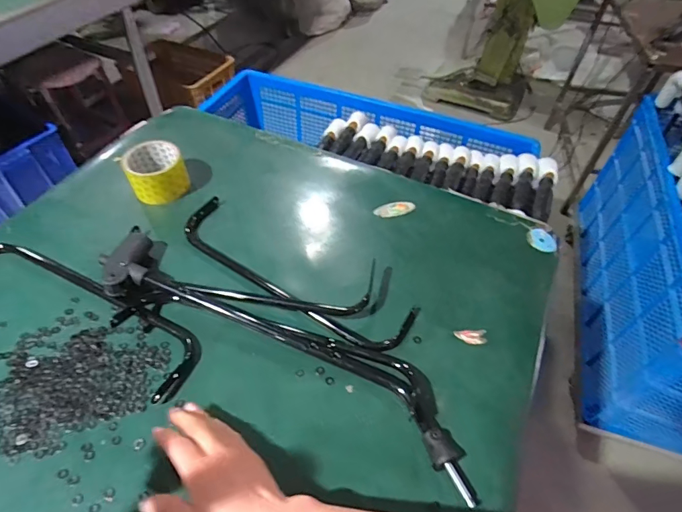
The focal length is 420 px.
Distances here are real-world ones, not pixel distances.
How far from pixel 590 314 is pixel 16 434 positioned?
4.914 ft

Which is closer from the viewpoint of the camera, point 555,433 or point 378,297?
point 378,297

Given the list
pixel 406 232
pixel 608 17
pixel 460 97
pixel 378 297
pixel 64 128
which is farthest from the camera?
pixel 460 97

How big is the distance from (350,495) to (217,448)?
143mm

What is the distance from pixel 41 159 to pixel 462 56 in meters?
2.184

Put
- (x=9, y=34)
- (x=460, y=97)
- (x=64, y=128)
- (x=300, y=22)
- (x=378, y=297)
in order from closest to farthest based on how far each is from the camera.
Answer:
(x=378, y=297)
(x=9, y=34)
(x=64, y=128)
(x=460, y=97)
(x=300, y=22)

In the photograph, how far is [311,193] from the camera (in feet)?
2.300

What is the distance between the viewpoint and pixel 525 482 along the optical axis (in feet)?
3.687

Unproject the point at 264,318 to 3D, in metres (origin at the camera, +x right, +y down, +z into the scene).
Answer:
(-0.098, 0.081, 0.539)

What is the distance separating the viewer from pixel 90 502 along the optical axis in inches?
15.99

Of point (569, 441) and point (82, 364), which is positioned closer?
point (82, 364)

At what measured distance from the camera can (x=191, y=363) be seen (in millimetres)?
497

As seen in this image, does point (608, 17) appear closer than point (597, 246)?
No

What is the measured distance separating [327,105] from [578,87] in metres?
1.298

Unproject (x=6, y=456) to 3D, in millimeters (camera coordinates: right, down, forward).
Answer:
(-341, 204, 426)

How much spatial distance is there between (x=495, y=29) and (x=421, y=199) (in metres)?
1.780

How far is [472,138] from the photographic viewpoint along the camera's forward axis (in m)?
1.246

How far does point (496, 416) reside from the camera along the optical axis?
47.2 centimetres

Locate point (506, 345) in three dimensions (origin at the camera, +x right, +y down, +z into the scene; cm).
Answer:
(20.6, 11.1, 51.9)

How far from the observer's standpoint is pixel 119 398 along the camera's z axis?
0.470m

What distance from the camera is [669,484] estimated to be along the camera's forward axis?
3.697 ft

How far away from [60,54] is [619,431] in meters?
2.250

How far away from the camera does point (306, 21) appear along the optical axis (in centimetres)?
250.8
